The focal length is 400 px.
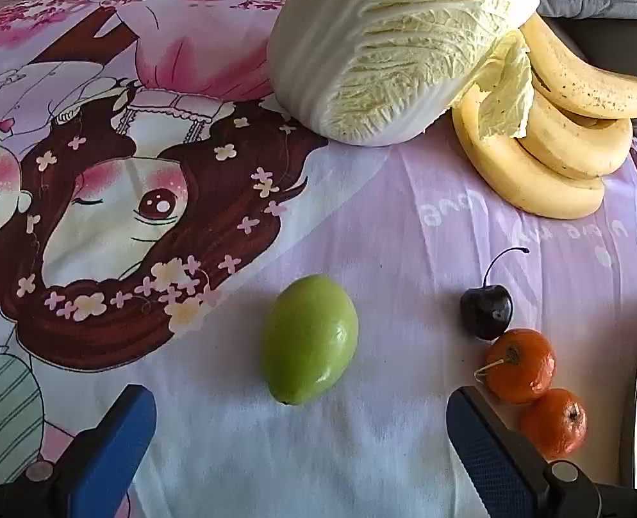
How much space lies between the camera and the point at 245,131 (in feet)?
0.74

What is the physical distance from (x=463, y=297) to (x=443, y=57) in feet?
0.38

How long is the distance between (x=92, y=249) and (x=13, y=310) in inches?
2.10

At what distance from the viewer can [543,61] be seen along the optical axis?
18.2 cm

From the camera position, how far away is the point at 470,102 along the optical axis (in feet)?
0.69

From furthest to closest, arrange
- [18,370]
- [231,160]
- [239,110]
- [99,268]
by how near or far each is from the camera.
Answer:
[239,110] → [231,160] → [99,268] → [18,370]

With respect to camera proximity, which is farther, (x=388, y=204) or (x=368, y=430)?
(x=388, y=204)

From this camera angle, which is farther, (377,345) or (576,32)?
(576,32)

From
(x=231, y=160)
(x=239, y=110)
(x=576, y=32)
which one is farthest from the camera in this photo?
(x=576, y=32)

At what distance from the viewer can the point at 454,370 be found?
17.8 cm

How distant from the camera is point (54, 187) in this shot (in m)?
0.18

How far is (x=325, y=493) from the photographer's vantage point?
0.14 m

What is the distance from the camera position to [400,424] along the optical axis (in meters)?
0.16

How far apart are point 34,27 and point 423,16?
0.36 metres

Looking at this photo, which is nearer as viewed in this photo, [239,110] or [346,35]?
[346,35]

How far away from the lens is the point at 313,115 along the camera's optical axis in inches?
8.21

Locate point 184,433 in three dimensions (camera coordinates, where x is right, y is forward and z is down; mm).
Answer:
(-54, 143, 71)

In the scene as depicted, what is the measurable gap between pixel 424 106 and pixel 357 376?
137 millimetres

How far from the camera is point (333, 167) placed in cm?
22.5

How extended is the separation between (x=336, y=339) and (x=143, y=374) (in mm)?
83

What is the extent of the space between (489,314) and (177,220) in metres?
0.16

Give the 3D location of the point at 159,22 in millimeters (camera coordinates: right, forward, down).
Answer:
(-137, 282, -213)

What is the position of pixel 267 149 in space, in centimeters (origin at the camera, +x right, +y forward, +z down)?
(-2.9, 22.2, -6.4)
